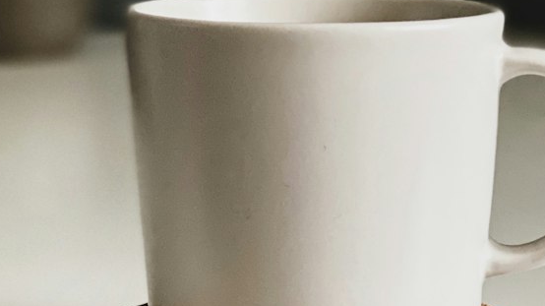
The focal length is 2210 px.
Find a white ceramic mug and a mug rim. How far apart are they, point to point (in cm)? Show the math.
White ceramic mug: at (332, 173), depth: about 48.8 cm
Mug rim: at (321, 25), depth: about 49.3 cm
Difference in the image plane: about 3.3 cm
Depth difference = 49.3 - 48.8 = 0.5 cm
Distance = sqrt(difference in the image plane^2 + depth difference^2) = sqrt(3.3^2 + 0.5^2) = 3.3 cm
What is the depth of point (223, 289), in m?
0.494
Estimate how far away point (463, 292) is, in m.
0.508
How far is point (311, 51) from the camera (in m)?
0.486
